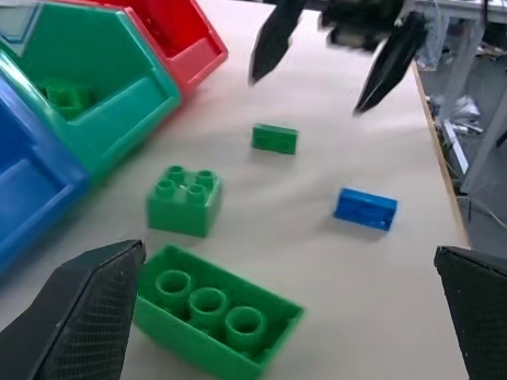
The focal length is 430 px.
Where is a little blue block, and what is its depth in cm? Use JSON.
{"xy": [361, 207], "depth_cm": 23.5}
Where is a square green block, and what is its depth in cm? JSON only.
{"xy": [200, 311], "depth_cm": 14.9}
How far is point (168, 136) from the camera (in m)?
0.308
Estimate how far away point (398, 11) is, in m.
0.270
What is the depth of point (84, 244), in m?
0.206
